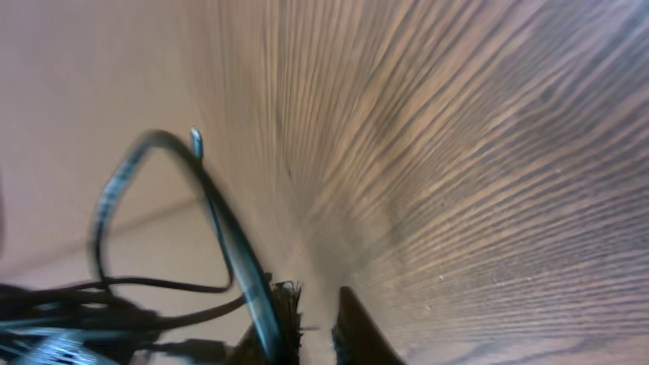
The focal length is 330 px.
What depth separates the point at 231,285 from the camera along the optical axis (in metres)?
0.969

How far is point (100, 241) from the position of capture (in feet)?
2.991

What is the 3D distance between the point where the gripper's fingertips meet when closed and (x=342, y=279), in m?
0.278

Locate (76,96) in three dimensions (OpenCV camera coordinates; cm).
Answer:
(-38.9, -13.3, 51.7)

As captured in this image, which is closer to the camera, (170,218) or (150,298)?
(150,298)

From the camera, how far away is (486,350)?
0.204m

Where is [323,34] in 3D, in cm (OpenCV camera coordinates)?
(0.1, -9.3, 21.0)

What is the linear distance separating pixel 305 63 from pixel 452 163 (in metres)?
0.134

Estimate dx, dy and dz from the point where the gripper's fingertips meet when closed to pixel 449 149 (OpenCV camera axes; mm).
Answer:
(64, -50, 68)

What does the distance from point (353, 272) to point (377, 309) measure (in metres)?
0.042

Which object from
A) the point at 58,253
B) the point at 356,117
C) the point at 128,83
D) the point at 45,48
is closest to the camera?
the point at 356,117

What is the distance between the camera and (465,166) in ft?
0.521

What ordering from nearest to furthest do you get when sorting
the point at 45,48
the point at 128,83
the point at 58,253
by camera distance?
the point at 45,48 < the point at 128,83 < the point at 58,253

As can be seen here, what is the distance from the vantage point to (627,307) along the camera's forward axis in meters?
0.123

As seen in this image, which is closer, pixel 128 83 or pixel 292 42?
pixel 292 42

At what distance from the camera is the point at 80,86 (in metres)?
0.507

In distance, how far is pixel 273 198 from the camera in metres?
0.460

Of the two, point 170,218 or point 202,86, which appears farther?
point 170,218

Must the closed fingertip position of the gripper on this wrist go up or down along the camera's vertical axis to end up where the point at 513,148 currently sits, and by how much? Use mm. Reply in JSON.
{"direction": "up", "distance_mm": 48}

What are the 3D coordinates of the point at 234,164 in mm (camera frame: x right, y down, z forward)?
(-150, -27, 569)

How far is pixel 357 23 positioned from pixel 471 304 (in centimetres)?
17.7

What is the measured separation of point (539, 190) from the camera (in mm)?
133

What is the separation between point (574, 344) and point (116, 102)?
26.04 inches

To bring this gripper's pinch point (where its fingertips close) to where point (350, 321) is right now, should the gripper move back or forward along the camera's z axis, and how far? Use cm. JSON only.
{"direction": "back", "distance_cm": 2.5}

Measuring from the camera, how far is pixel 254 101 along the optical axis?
365 mm

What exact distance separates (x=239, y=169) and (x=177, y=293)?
1.855 feet
